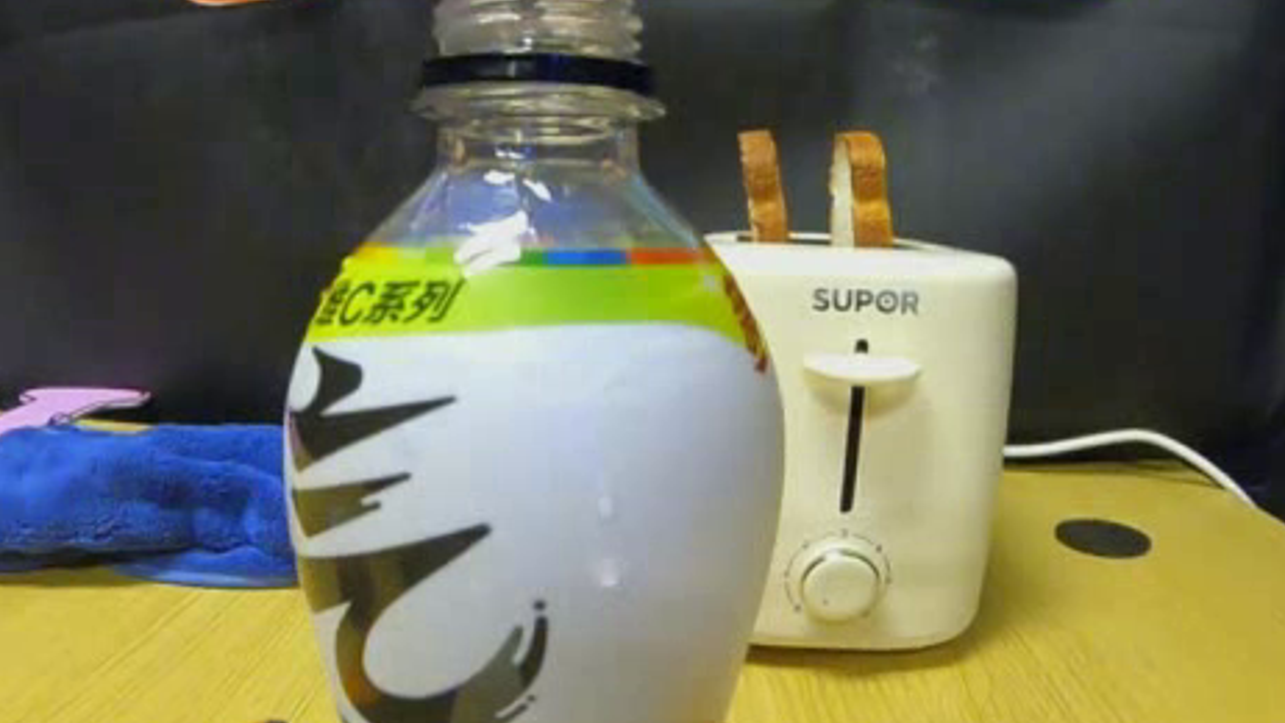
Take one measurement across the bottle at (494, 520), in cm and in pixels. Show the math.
True span ≈ 5.8 cm
Edge pixels: (293, 520), (774, 520)
Apparent span = 774 - 293 = 481 px
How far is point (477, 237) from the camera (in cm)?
10.4
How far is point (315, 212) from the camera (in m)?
0.716
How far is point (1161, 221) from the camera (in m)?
0.580
